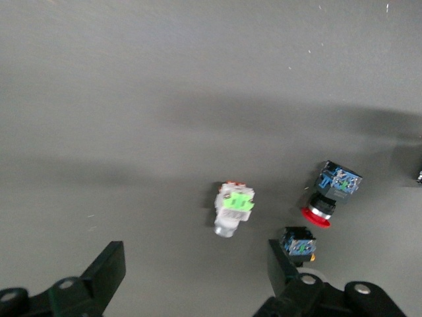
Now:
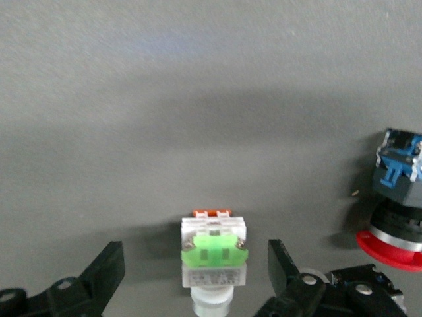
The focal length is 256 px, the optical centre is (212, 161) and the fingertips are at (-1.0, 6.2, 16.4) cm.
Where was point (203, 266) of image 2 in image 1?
[231, 208]
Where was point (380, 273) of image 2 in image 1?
[308, 231]
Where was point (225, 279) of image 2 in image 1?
[239, 216]
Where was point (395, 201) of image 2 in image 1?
[323, 195]
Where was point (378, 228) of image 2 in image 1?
[313, 206]
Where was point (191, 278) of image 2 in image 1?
[223, 213]
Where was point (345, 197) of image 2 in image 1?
[301, 189]
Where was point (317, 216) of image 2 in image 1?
[285, 196]
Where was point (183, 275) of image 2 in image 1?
[220, 210]
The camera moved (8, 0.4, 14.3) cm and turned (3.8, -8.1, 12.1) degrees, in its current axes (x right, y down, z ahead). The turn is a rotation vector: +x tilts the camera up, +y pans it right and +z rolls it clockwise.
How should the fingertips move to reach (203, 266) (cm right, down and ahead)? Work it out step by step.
Match in image 1: (231, 208)
Lens distortion: small
With the camera's turn undone = (231, 208) rotated by (-3.8, 8.1, -12.1) degrees = (280, 218)
Disparity in x = 280 - 203 = 77 px
Pixels from centre = 280 - 212 = 68 px
Depth = (focal length × move right - pixels from centre × move ahead) / disparity = (256 × 8 - 68 × 14.3) / 77 = (2048 - 972.4) / 77 = 1075.6 / 77 = 14.0 cm
Right of the camera = (x - centre x) × depth / focal length = (203 - 212) × 14.0 / 256 = -0.5 cm
Down from the camera = (y - centre y) × depth / focal length = (266 - 161) × 14.0 / 256 = 5.7 cm
From the fingertips = (right, down, depth) - fingertips = (-0.5, 5.7, 14.0) - (-1.0, 6.2, 16.4) = (0.5, -0.5, -2.4) cm
Is that point where the fingertips would close? yes
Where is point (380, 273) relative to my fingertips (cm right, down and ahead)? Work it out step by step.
Match in image 1: (308, 231)
Lens distortion: small
With the camera's turn undone = (308, 231) rotated by (-3.8, 8.1, -12.1) degrees = (370, 227)
Disparity in y = 227 - 273 = -46 px
Pixels from centre = 227 - 161 = 66 px
Depth = (focal length × move down - pixels from centre × move ahead) / disparity = (256 × 0.4 - 66 × 14.3) / (-46) = (102.4 - 943.8) / (-46) = -841.4 / (-46) = 18.3 cm
Right of the camera = (x - centre x) × depth / focal length = (380 - 212) × 18.3 / 256 = 12.0 cm
Down from the camera = (y - centre y) × depth / focal length = (273 - 161) × 18.3 / 256 = 8.0 cm
From the fingertips = (right, down, depth) - fingertips = (12.0, 8.0, 18.3) - (-1.0, 6.2, 16.4) = (13.0, 1.8, 1.9) cm
Is that point where the fingertips would close? no
